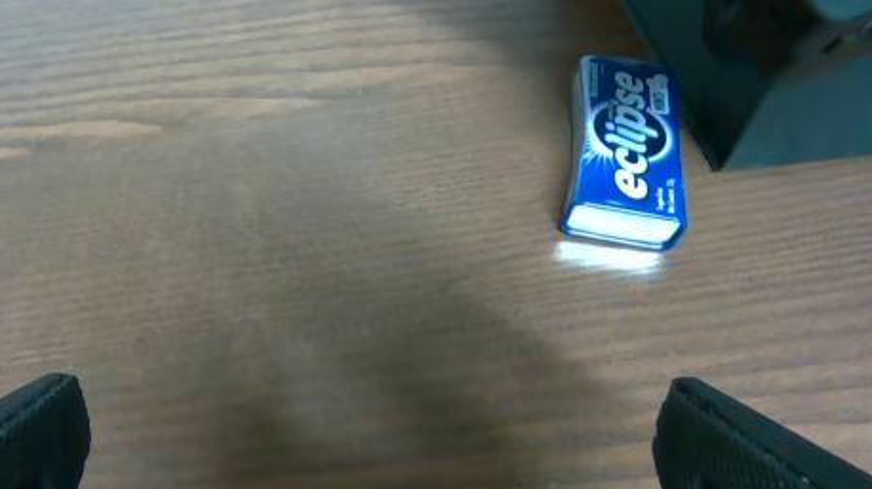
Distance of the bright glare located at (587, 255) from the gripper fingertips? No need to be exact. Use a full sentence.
From the end effector fingertips to the bright glare located at (587, 255) it is 16 centimeters.
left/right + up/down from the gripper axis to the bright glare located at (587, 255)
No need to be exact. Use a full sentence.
To line the gripper up with the bright glare located at (587, 255) in its own frame, it should move 8 centimeters to the right and 5 centimeters down.
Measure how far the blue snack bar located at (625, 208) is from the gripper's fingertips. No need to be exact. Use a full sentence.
The Euclidean distance from the gripper fingertips to the blue snack bar is 15 centimeters.
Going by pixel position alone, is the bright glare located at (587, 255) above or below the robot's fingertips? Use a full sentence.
In the frame, the bright glare located at (587, 255) is above the robot's fingertips.
